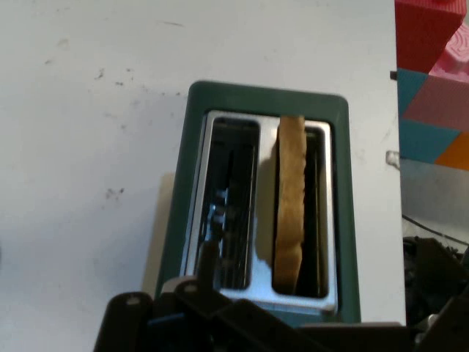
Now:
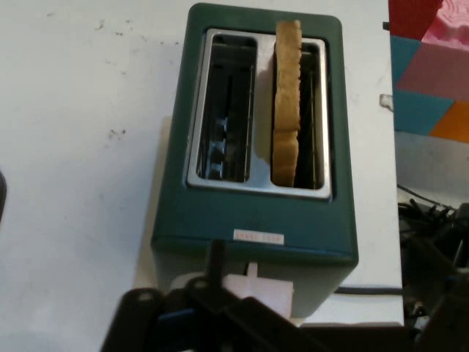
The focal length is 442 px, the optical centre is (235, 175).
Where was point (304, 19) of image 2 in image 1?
[308, 100]
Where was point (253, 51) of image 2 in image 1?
[255, 133]
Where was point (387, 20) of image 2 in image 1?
[394, 68]
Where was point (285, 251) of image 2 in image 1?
out of view
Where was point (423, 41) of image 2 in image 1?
[430, 74]
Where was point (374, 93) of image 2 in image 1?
[381, 149]
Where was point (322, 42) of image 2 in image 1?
[327, 125]
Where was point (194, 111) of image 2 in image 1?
[192, 207]
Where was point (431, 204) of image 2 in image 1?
[436, 236]
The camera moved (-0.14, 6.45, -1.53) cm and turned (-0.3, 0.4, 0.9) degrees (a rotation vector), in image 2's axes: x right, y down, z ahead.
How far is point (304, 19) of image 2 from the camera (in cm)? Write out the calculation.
In image 1: (308, 100)
Lens distortion: small
Corrected for the turn = (308, 100) rotated by (0.3, -0.4, -0.9) degrees = (304, 97)
Parallax in y = 97 - 19 = 78 px
Pixels from centre = 97 - 175 = -78 px
Depth = (focal length × move down - pixels from centre × move ahead) / parallax = (442 × 6.45 - (-78) × (-1.53)) / 78 = (2850.9 - 119.34) / 78 = 2731.56 / 78 = 35.0 cm
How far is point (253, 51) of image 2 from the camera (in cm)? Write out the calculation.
In image 1: (255, 133)
Lens distortion: small
Corrected for the turn = (255, 133) rotated by (0.3, -0.4, -0.9) degrees = (251, 130)
Parallax in y = 130 - 51 = 79 px
Pixels from centre = 130 - 175 = -45 px
Depth = (focal length × move down - pixels from centre × move ahead) / parallax = (442 × 6.45 - (-45) × (-1.53)) / 79 = (2850.9 - 68.85) / 79 = 2782.05 / 79 = 35.2 cm
